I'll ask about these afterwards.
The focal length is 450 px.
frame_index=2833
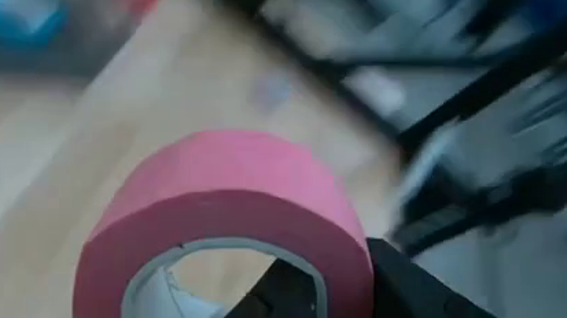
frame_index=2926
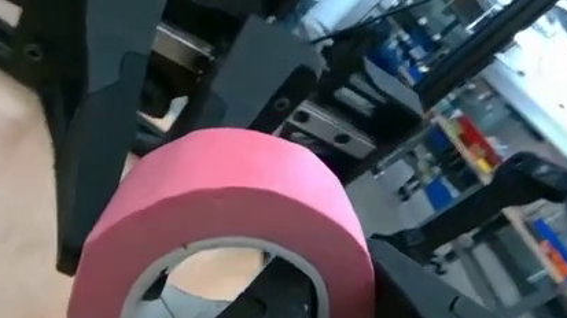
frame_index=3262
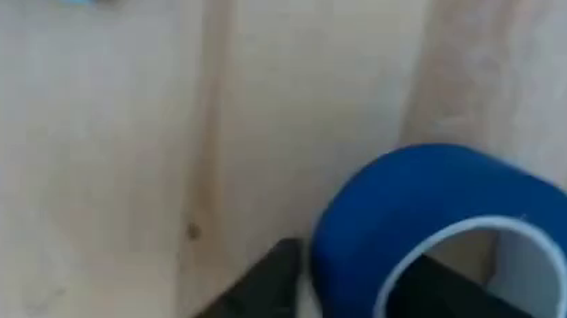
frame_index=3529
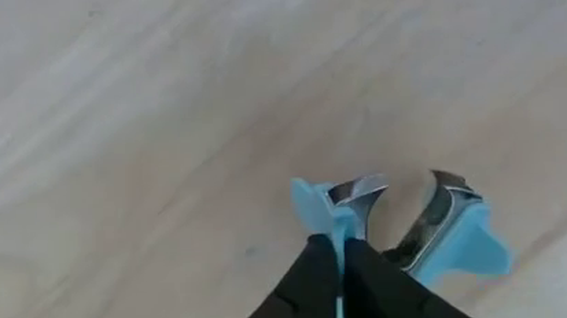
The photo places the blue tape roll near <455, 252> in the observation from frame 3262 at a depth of 10.1 cm.
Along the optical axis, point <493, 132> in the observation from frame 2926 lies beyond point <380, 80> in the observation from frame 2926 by 458.8 cm.
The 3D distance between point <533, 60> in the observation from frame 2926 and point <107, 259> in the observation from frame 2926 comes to 541.4 cm.
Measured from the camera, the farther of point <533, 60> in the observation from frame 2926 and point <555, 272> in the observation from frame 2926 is point <533, 60> in the observation from frame 2926.
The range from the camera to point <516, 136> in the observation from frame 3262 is 10.3 cm.
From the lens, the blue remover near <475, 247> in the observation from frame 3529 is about 12.9 cm away.
